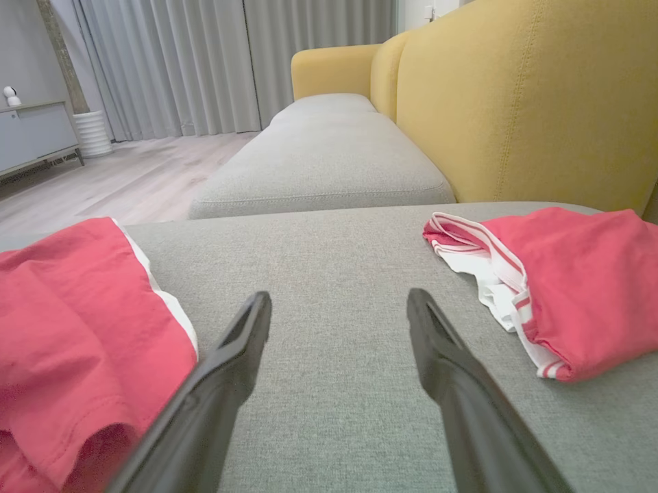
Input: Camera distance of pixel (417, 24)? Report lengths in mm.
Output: About 2460 mm.
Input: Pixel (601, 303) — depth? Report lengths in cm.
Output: About 21.7 cm.
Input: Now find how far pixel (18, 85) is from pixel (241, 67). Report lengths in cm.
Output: About 186.4 cm.
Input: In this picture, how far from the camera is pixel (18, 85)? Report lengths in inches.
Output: About 104.5 in.
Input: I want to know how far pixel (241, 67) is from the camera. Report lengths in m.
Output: About 3.561 m.
